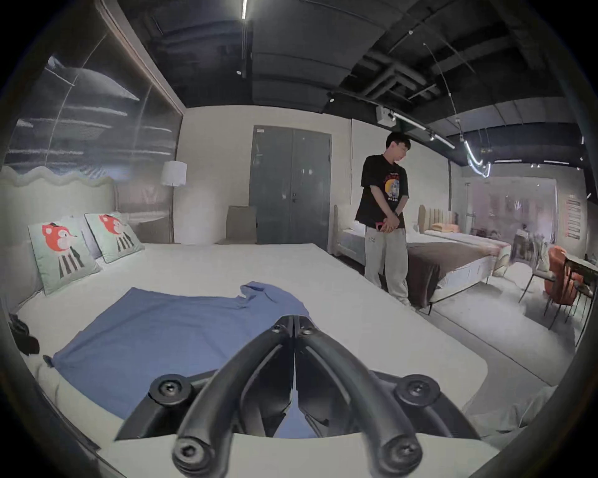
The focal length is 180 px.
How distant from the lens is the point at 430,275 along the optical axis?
1194mm

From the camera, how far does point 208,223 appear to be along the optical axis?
2739 mm

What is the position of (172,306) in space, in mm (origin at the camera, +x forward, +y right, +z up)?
(433, -393, -206)

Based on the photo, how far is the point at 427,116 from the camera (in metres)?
2.550

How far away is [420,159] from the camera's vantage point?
349.8cm

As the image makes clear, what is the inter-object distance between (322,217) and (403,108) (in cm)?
355.9

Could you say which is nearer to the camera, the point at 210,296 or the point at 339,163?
the point at 210,296

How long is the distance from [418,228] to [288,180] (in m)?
3.205

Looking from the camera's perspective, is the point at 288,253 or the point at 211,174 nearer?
the point at 288,253

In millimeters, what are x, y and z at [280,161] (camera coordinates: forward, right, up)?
(2860, -320, 1353)

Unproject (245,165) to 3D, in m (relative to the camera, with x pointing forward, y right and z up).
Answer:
(2.738, -0.902, 1.266)

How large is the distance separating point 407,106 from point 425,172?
178.2cm

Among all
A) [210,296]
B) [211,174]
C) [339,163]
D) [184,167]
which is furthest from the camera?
[339,163]

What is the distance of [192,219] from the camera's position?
265.5 centimetres

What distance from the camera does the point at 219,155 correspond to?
2.599 metres

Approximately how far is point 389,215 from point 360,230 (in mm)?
1514

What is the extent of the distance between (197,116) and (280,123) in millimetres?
1560

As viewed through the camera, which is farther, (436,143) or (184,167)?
(436,143)

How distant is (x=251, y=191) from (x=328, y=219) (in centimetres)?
145.5

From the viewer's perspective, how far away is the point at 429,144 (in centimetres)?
350.5

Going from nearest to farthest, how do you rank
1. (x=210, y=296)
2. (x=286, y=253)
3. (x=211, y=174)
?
(x=210, y=296)
(x=286, y=253)
(x=211, y=174)

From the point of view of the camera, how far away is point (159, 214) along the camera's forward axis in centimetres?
208.4

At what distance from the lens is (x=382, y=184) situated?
1310 mm
